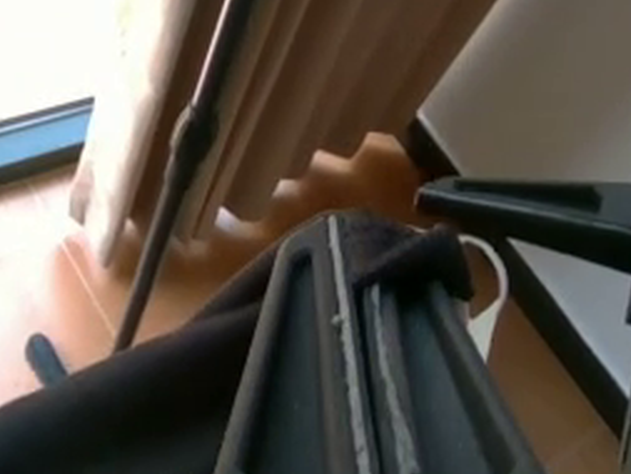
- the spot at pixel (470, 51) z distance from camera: 69 in
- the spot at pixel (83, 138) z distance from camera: 63 in
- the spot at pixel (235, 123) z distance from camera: 53 in
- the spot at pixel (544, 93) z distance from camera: 65 in
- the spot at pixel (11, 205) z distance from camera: 61 in
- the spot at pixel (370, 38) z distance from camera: 56 in
